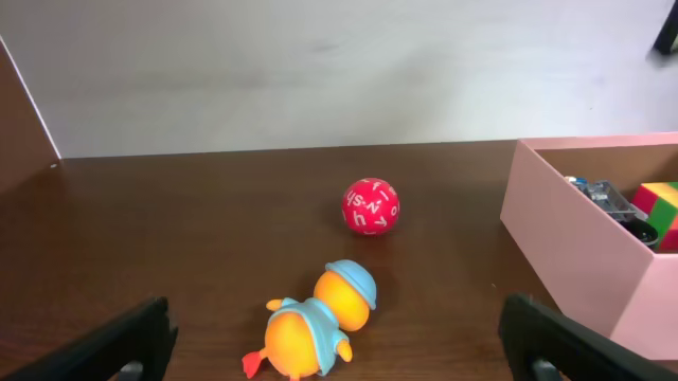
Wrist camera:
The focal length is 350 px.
Q: Gripper's leading side when heading for the multicoloured puzzle cube at 655,200, camera view: left or right?
A: right
Q: To slide the multicoloured puzzle cube at 655,200 away from the blue hat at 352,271, which way should I push it, left or right, from the camera's view?
A: right
Q: Sweeping upward from the bottom border of the picture, would the duck be reached before the multicoloured puzzle cube at 655,200?
A: yes
